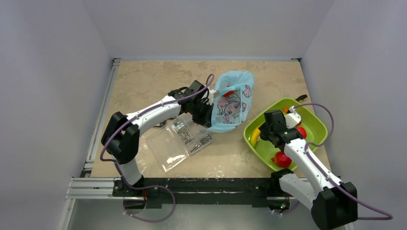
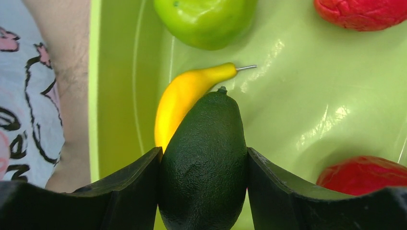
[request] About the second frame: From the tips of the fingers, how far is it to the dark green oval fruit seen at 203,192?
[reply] roughly 4.4 centimeters
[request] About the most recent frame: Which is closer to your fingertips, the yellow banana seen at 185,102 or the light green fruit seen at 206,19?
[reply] Nearer: the yellow banana
